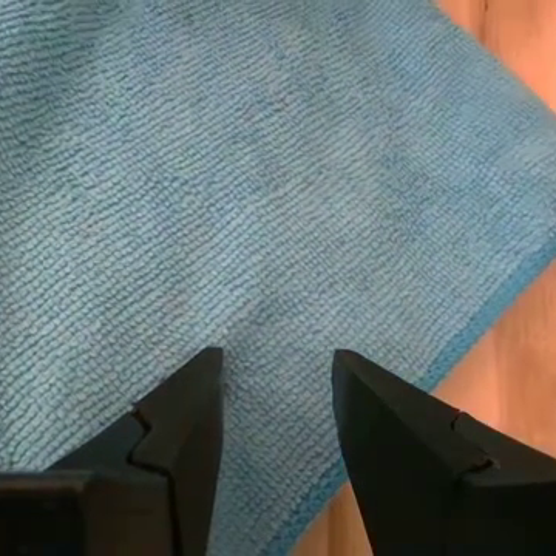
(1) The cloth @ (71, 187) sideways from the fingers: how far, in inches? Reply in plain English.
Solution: Approximately 2 in left.
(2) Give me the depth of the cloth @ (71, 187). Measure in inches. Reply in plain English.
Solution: Close to 5 in.
